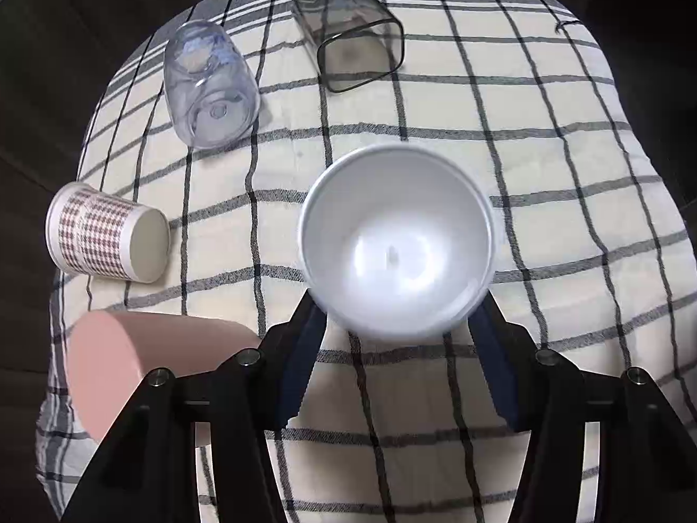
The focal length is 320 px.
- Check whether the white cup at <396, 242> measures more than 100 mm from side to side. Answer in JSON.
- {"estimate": false}
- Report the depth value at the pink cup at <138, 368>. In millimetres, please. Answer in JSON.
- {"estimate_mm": 71}
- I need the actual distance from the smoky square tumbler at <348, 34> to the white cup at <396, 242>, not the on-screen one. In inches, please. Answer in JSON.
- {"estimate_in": 6.4}
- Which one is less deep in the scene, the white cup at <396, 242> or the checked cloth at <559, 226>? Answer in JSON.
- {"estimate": "white cup"}
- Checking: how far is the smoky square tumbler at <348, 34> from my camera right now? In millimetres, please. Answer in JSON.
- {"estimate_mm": 191}
